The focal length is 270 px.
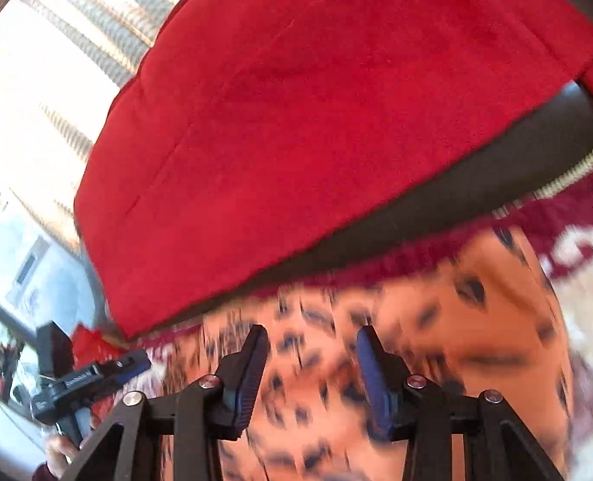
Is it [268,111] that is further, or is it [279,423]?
[268,111]

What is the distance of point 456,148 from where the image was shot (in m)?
0.250

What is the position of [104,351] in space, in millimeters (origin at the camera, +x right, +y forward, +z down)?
(-616, 621, 336)

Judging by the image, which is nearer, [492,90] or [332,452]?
[332,452]

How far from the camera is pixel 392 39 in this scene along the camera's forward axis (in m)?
0.241

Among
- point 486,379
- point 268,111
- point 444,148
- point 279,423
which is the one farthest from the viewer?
point 268,111

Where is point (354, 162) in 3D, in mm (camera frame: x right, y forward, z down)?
(70, 314, -97)

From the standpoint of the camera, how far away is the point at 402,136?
10.95 inches

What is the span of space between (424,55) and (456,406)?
1.119 feet

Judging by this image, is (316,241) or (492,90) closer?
(492,90)

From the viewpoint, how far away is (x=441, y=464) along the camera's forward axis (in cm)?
3.4

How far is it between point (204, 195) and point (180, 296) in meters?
0.246

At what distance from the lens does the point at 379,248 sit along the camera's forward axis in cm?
31.0

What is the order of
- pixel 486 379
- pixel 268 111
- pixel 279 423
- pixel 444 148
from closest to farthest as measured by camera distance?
pixel 486 379
pixel 279 423
pixel 444 148
pixel 268 111

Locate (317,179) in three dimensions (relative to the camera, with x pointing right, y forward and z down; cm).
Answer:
(2.7, 34.2, -8.1)

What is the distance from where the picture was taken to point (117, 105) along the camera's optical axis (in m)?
0.484

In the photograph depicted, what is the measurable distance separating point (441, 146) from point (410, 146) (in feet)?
0.124

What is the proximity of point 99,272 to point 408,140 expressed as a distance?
967 mm

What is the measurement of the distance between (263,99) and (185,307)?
0.452m

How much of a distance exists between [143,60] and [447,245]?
25.55 inches

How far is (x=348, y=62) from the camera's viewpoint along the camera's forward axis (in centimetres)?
27.7

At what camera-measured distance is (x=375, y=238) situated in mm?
314

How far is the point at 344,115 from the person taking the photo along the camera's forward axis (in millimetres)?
302
